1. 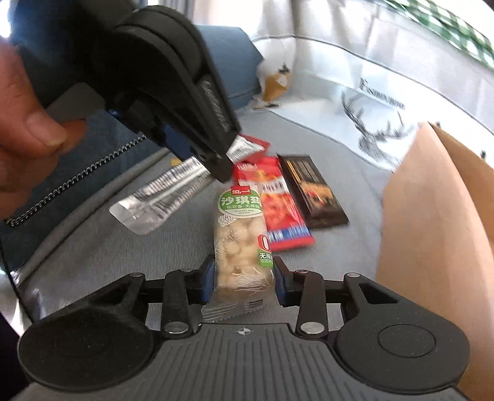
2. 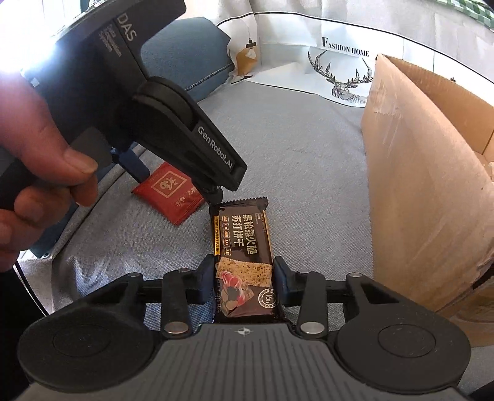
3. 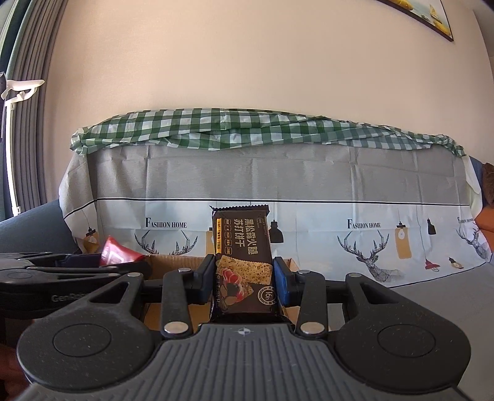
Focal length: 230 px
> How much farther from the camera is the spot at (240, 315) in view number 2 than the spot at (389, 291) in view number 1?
33 millimeters
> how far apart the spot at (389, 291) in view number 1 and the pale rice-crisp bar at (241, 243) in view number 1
84 millimeters
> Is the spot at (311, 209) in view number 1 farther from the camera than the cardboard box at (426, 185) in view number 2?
yes
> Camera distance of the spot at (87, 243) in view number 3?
579 millimeters
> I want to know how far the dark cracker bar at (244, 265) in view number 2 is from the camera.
123 millimeters
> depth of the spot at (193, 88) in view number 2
379 millimeters
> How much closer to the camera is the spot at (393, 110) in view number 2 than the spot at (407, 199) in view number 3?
515 millimeters
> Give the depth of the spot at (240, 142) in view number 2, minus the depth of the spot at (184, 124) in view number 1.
190 millimeters
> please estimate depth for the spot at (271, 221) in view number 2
208 millimeters
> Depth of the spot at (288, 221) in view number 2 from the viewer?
207 millimeters
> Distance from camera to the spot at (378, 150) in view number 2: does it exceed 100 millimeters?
yes
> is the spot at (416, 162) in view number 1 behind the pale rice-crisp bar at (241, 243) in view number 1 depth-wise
yes
